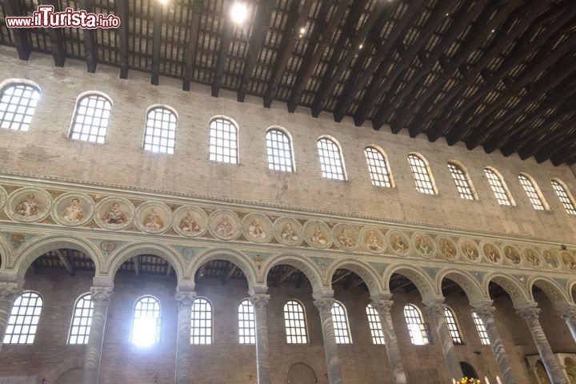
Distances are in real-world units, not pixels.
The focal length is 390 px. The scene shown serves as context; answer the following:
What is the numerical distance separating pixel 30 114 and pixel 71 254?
5705mm

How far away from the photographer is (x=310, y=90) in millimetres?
19188

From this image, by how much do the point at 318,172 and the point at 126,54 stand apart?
9.48 metres

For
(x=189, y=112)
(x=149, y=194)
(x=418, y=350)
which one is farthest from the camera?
(x=418, y=350)

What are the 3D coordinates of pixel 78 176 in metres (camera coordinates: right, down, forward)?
(-7.33, -0.55, 13.71)

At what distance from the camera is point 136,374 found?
1641 cm

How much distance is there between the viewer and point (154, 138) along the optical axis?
1603 cm

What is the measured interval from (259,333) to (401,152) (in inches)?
478

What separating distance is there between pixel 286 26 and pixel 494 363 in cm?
2118

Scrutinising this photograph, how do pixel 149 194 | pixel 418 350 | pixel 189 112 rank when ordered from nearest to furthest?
pixel 149 194 < pixel 189 112 < pixel 418 350

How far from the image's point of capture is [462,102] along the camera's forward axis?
20.9 meters

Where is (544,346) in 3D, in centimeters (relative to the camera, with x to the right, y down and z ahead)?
(1131, 679, 1725)

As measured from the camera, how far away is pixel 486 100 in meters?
20.9

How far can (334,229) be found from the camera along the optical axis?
1634 centimetres

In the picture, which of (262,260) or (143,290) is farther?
(143,290)

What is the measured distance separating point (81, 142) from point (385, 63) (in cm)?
1299

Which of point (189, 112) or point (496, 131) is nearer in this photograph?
point (189, 112)

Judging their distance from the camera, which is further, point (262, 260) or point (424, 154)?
point (424, 154)

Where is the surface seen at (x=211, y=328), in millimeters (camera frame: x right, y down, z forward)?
(-3604, 6435, 18453)

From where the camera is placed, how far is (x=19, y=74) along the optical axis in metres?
15.3

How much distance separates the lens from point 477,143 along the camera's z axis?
73.8ft

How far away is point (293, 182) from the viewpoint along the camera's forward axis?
55.9 feet

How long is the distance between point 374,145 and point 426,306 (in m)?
8.23
